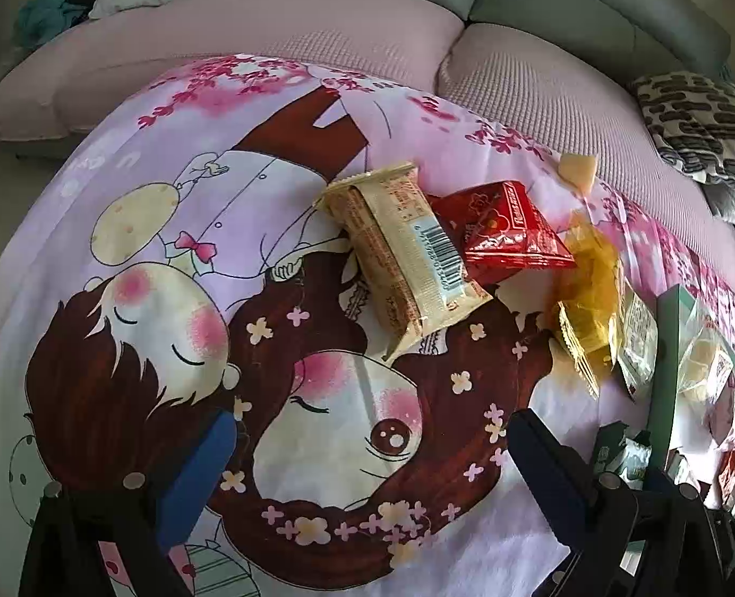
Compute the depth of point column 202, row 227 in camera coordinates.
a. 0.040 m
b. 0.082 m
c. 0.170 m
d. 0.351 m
c.
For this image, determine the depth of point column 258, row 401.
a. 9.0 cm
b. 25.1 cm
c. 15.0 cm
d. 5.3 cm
c.
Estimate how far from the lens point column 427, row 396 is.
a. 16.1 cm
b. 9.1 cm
a.
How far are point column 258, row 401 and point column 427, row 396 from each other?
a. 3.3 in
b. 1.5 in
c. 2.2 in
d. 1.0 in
a.
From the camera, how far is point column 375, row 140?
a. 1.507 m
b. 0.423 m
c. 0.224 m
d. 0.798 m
c.
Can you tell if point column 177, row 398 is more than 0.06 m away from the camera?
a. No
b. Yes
b.
